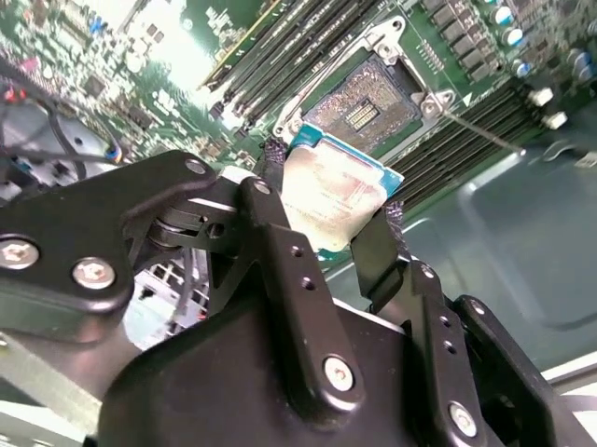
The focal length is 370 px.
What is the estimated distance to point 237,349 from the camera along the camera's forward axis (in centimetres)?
6.5

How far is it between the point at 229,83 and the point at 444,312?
0.612 ft

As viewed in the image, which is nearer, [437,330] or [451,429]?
[451,429]

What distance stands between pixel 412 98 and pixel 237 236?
17.3 cm

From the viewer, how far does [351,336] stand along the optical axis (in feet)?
0.27

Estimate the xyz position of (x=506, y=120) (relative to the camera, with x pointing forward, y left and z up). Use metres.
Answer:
(0.236, -0.135, 0.065)

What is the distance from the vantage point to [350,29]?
210mm

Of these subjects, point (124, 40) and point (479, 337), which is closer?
point (479, 337)

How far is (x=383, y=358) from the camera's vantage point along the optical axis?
0.264ft

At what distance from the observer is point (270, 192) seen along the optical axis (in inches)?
4.41

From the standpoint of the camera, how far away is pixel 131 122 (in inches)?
9.80

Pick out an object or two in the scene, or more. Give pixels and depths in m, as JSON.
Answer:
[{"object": "flat silvery-beige square cpu", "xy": [338, 186], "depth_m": 0.142}]

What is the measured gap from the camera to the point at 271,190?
11.2cm

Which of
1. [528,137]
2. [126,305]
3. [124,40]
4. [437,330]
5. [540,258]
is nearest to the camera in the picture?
[126,305]

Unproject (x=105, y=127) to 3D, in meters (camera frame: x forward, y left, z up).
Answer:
(0.251, 0.131, 0.065)

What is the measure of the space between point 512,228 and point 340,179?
138 millimetres

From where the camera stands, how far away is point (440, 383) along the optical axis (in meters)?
0.07
